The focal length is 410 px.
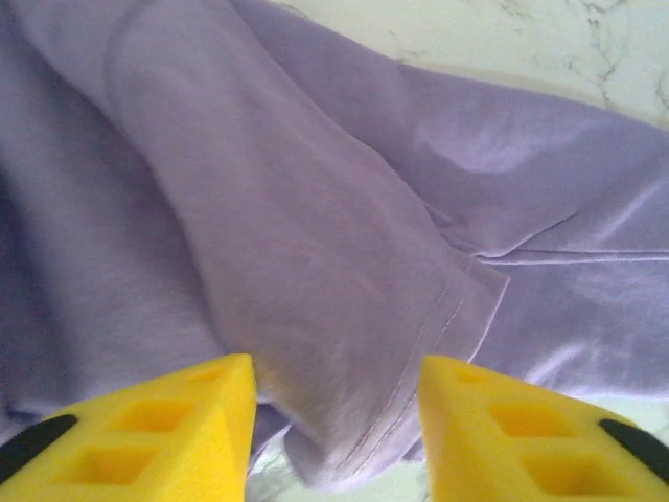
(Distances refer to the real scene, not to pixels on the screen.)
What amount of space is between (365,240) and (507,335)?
0.281ft

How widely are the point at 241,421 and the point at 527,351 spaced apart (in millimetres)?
135

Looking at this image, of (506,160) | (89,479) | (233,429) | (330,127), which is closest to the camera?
(89,479)

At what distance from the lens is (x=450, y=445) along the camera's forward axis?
0.251ft

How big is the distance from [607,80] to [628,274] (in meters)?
0.09

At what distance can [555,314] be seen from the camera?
181 mm

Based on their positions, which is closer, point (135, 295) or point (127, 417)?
point (127, 417)

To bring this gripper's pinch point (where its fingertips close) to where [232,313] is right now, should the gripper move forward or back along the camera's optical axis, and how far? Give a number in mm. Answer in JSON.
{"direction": "forward", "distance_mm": 22}

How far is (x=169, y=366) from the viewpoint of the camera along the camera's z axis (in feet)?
0.41

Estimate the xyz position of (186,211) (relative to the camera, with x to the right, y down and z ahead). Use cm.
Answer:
(-4.3, -1.1, 11.9)

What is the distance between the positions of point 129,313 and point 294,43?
0.347 ft

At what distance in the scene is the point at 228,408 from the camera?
0.08m

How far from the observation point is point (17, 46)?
0.390ft

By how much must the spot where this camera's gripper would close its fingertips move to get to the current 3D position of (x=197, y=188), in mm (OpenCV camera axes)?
(-41, -47, 24)

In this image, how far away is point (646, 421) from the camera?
0.20 metres

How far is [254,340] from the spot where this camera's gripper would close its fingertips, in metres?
0.03

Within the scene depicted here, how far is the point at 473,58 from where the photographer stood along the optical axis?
16.7 centimetres

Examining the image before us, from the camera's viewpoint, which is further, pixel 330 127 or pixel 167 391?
pixel 330 127

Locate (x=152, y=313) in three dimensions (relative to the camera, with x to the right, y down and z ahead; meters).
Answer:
(-0.055, 0.020, 0.124)

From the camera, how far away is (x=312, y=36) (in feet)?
0.48

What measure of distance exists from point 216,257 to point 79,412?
0.06 m

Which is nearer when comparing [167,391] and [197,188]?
[167,391]

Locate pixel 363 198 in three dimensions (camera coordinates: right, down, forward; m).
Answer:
(0.010, -0.017, 0.136)

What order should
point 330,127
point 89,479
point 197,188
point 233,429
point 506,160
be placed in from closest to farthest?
point 89,479 < point 233,429 < point 197,188 < point 330,127 < point 506,160

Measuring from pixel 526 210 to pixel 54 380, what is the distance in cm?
18.1

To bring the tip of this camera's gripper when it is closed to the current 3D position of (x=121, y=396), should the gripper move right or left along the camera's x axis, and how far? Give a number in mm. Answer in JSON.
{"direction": "left", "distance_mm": 38}

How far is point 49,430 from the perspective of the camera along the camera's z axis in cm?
6.2
